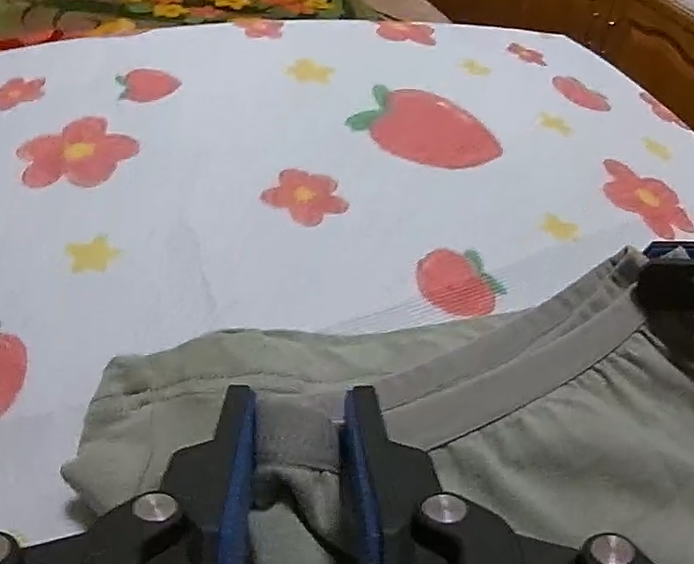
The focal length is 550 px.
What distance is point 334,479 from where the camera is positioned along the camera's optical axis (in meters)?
0.118

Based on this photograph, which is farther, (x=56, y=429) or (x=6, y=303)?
(x=6, y=303)

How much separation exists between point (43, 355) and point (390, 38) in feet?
0.978

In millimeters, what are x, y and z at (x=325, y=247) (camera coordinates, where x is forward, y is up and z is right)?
(199, 12, -8)

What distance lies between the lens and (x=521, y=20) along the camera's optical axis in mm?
1475

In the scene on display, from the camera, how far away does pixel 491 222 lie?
0.229 meters

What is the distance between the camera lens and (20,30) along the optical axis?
2.638ft

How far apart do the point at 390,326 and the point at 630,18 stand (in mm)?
1397

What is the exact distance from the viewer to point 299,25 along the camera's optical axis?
13.11 inches

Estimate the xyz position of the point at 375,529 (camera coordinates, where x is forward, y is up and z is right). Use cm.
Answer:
(7.7, -3.7, 0.5)

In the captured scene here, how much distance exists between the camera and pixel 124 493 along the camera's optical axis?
11.2 cm

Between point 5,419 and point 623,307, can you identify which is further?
point 623,307

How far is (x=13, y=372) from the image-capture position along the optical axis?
0.453 feet

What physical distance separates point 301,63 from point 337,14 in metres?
0.899

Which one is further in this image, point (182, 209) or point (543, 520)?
point (182, 209)

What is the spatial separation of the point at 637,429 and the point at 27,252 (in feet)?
0.678

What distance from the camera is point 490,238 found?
0.729ft
